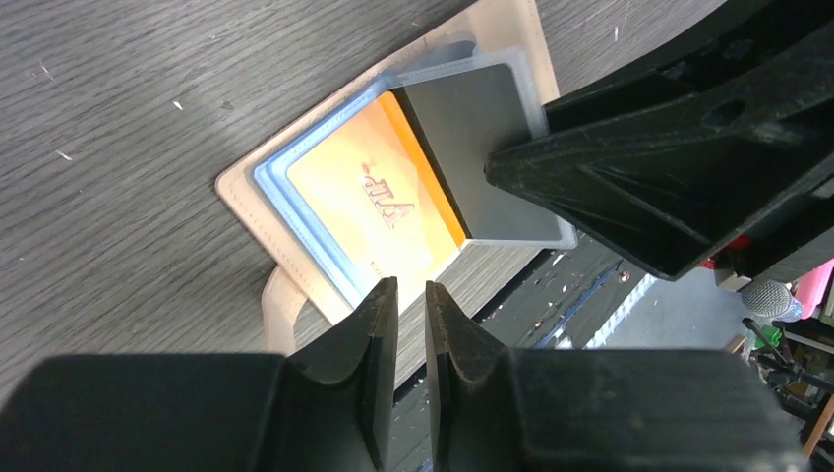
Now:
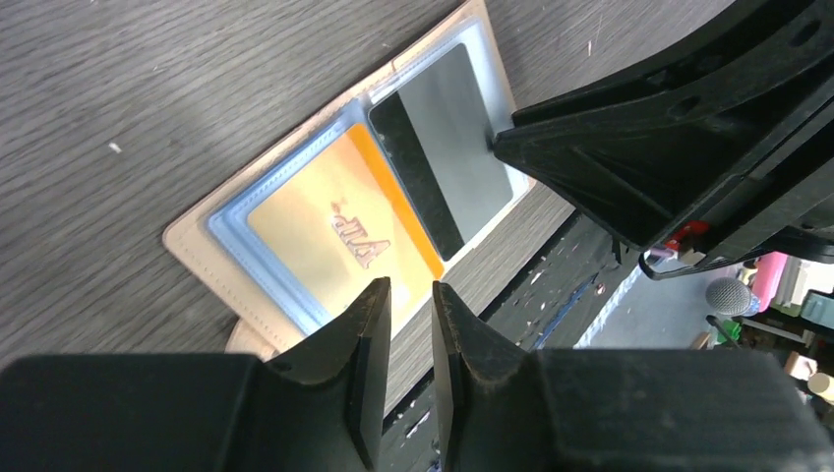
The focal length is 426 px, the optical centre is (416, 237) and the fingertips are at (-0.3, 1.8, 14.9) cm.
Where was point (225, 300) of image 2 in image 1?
[266, 246]
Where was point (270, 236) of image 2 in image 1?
[307, 190]
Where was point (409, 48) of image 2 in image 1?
[438, 27]
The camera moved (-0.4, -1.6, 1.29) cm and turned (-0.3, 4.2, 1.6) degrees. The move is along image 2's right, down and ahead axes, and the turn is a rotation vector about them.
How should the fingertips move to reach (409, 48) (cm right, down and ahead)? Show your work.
In image 1: (438, 27)
Lens distortion: small
Corrected for the turn = (438, 27) rotated by (0.3, -4.2, -1.6) degrees = (401, 24)
Shift in y = 24 - 48 = -24 px
Pixels from centre = 24 - 237 = -213 px
Depth = (focal length * move down - pixels from centre * move ahead) / shift = (426 * (-1.6) - (-213) * 1.29) / (-24) = (-681.6 - (-274.77)) / (-24) = -406.83 / (-24) = 17.0 cm
Right of the camera = (x - centre x) * depth / focal length = (409 - 416) * 17.0 / 426 = -0.3 cm
Down from the camera = (y - centre y) * depth / focal length = (48 - 237) * 17.0 / 426 = -7.5 cm
From the fingertips = (right, down, depth) - fingertips = (-0.3, -7.5, 17.0) - (-0.3, 1.8, 14.9) = (0.0, -9.3, 2.1) cm
Between the fingers? no
